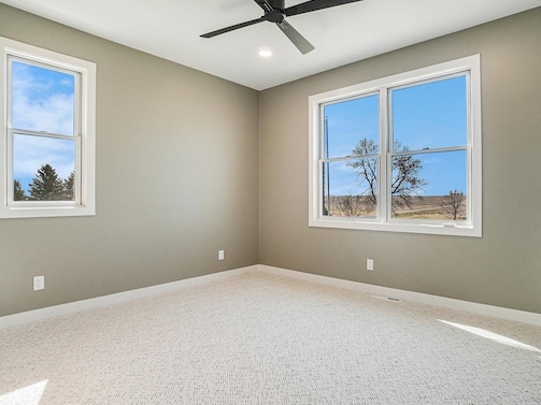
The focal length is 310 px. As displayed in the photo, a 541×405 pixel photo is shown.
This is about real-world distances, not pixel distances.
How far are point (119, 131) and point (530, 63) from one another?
4176mm

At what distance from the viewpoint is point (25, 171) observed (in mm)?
3160

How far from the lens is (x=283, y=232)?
473cm

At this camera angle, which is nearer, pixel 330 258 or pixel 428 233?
pixel 428 233

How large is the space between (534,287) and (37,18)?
17.1 ft

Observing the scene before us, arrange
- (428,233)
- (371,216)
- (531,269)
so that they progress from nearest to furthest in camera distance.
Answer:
(531,269)
(428,233)
(371,216)

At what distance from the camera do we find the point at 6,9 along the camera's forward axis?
9.83 feet

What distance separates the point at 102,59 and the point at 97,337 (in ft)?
9.18

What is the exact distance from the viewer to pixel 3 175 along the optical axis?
298cm

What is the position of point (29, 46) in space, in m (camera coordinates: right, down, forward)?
(-2.20, -1.44, 3.10)

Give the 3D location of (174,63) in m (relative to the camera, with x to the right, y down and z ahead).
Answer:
(-1.19, -1.77, 4.10)

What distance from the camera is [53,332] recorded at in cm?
282

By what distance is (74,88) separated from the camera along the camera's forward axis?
3.44 m

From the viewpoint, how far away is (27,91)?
3.18m

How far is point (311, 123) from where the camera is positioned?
4384 mm

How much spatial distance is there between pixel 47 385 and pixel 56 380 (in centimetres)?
5

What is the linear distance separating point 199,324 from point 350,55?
340cm

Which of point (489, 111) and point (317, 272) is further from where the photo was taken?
point (317, 272)

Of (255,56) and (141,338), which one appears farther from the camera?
(255,56)

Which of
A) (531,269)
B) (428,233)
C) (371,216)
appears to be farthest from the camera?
(371,216)

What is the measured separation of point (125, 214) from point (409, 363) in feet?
10.5

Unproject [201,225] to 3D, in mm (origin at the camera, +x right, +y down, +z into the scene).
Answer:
(-923, 311, 4381)

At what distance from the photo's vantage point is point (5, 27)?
2993 millimetres
